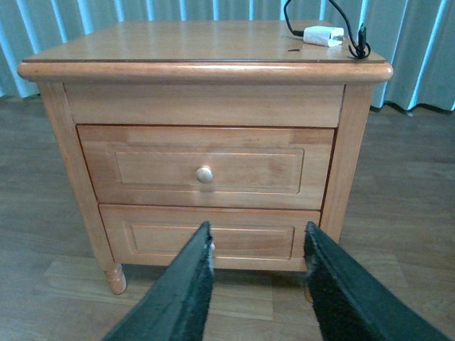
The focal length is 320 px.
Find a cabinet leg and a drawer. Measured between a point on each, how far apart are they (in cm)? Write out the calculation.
Cabinet leg: at (116, 279), depth ≈ 64.4 cm
Drawer: at (139, 165), depth ≈ 48.7 cm
Gap in the image plane ≈ 25.4 cm
Depth gap = 64.4 - 48.7 = 15.7 cm
Straight-line distance = sqrt(gap in the image plane^2 + depth gap^2) = sqrt(25.4^2 + 15.7^2) = 29.9 cm
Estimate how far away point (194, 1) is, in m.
1.278
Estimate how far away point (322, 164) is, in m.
0.465
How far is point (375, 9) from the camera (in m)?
1.245
